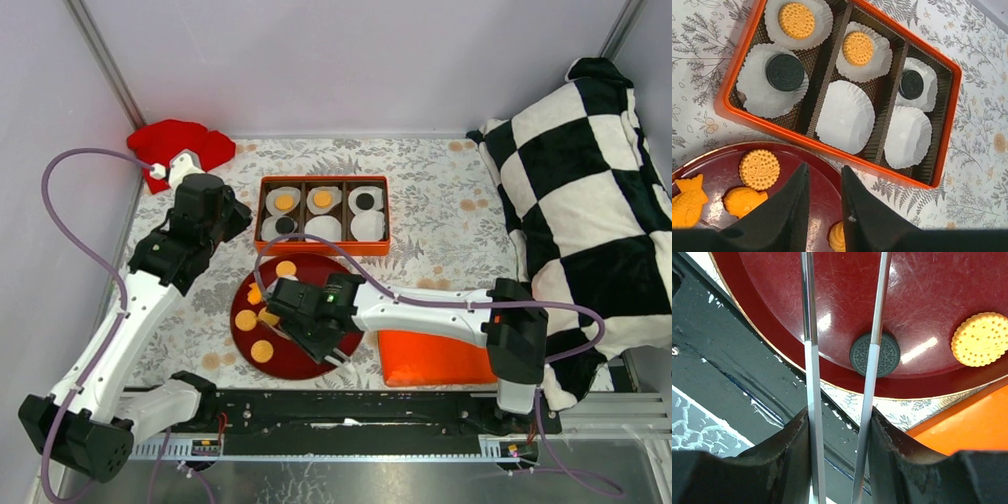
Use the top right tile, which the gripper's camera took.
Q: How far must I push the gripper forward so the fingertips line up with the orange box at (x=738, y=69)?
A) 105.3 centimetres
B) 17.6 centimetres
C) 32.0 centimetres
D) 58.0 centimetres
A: B
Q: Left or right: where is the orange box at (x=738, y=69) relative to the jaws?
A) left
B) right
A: A
